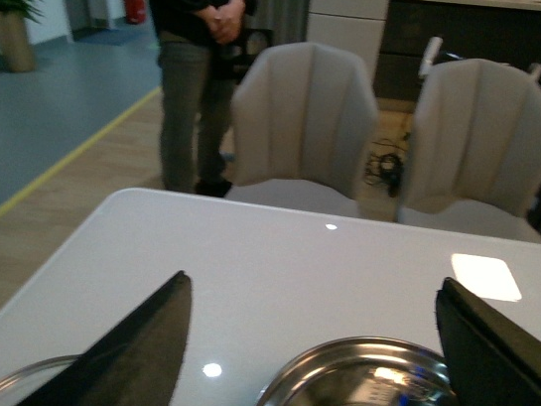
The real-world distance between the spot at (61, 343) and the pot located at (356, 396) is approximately 376 mm.
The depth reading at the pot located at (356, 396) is 353 mm.
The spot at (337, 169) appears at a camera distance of 1393 mm.
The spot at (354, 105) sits 1275 mm from the camera.
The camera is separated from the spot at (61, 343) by 504 mm.
